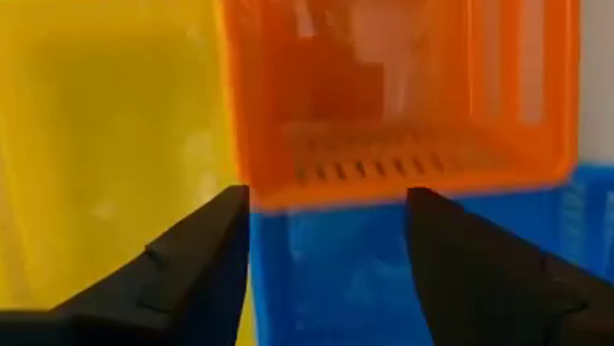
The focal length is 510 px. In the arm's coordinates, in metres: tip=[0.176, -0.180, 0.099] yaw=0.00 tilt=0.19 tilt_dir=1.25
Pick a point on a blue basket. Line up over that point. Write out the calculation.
Blue basket: at (341, 329)
Spot straight below the gripper: (300, 123)
Gap right in the picture ~ 0.021 m
Gap up in the picture ~ -0.102 m
Picture right, in the arm's axes = (cos(yaw), sin(yaw)) = (cos(0.00), sin(0.00)) = (1.000, 0.000)
Picture up, in the arm's axes = (-sin(yaw), cos(yaw)) = (0.000, 1.000)
Move = gap right * picture right + gap up * picture up = 0.021 * (1.000, 0.000) + (-0.102) * (0.000, 1.000) = (0.021, -0.102) m
New position = tip + move = (0.176, -0.180) + (0.021, -0.102) = (0.197, -0.282) m
Distance to move = sqrt(0.021**2 + (-0.102)**2) = 0.104 m
Lined up before the move (within 0.02 m)? 0.104 >= 0.02, so no
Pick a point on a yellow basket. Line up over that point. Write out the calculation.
Yellow basket: at (46, 84)
Spot straight below the gripper: (300, 123)
Gap right in the picture ~ -0.106 m
Gap up in the picture ~ 0.017 m
Picture right, in the arm's axes = (cos(yaw), sin(yaw)) = (cos(0.00), sin(0.00)) = (1.000, 0.000)
Picture up, in the arm's axes = (-sin(yaw), cos(yaw)) = (0.000, 1.000)
Move = gap right * picture right + gap up * picture up = -0.106 * (1.000, 0.000) + 0.017 * (0.000, 1.000) = (-0.106, 0.017) m
New position = tip + move = (0.176, -0.180) + (-0.106, 0.017) = (0.070, -0.163) m
Distance to move = sqrt((-0.106)**2 + 0.017**2) = 0.107 m
Lined up before the move (within 0.02 m)? 0.107 >= 0.02, so no
